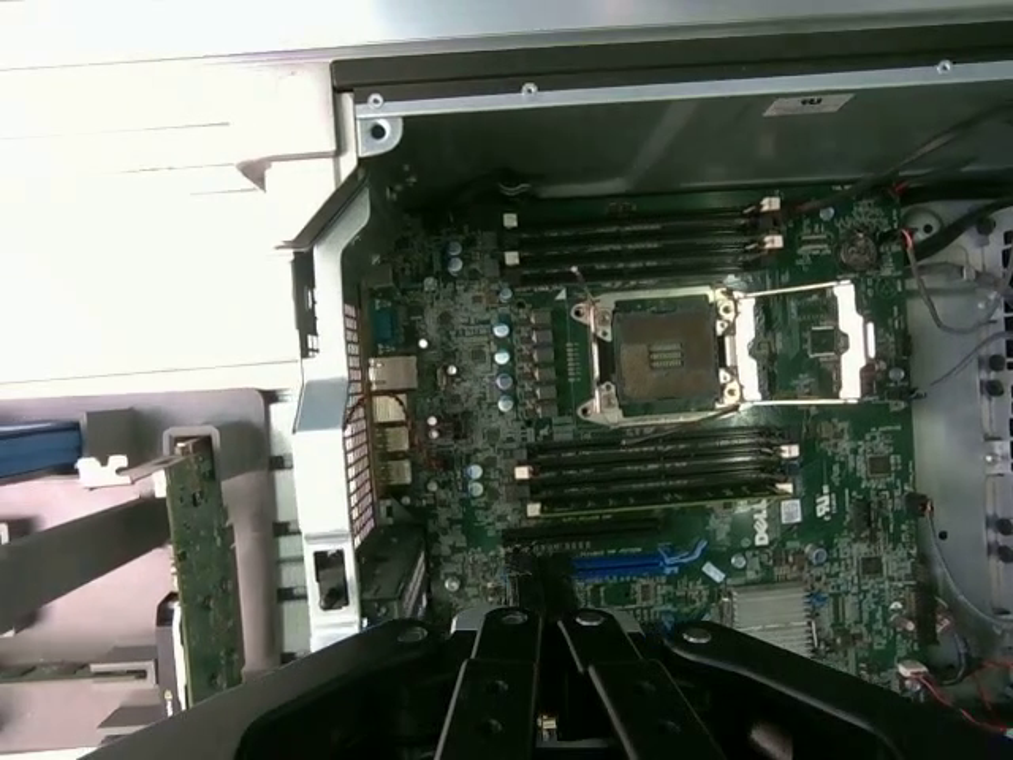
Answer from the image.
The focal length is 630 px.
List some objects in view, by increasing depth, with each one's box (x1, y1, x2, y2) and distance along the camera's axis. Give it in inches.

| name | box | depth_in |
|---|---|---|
| green motherboard | [361, 188, 918, 686] | 13.8 |
| silver heatsink | [733, 583, 814, 657] | 13.9 |

